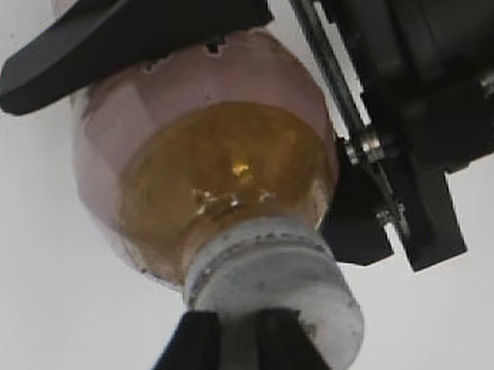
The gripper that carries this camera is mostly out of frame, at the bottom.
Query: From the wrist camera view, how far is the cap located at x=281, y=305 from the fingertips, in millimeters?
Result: 15 millimeters, roughly.
